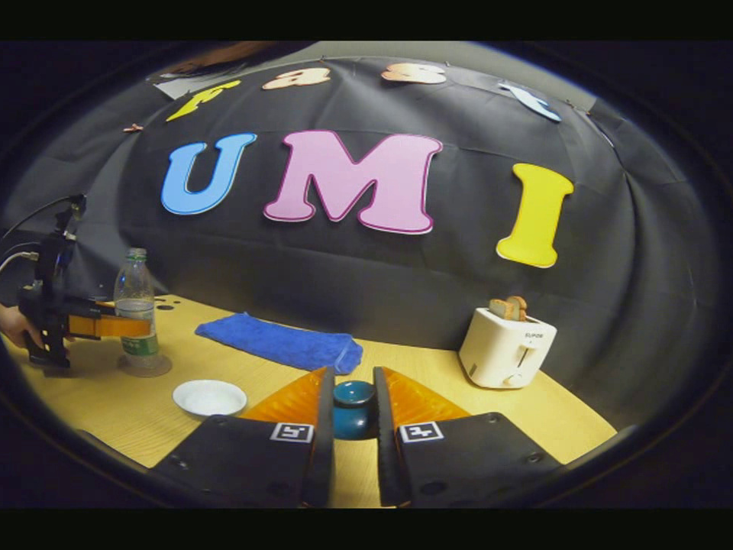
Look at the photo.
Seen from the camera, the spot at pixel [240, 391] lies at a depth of 20.7 cm.
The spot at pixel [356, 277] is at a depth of 49.9 cm.
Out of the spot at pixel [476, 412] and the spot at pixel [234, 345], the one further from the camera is the spot at pixel [234, 345].
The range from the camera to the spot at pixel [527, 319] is 42.8 cm.
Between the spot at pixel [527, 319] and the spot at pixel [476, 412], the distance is 29.9 cm.
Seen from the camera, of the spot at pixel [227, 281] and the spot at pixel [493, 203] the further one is the spot at pixel [227, 281].
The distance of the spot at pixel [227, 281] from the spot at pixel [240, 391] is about 42.0 cm.
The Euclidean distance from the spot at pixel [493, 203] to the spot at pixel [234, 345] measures 64.0 cm.
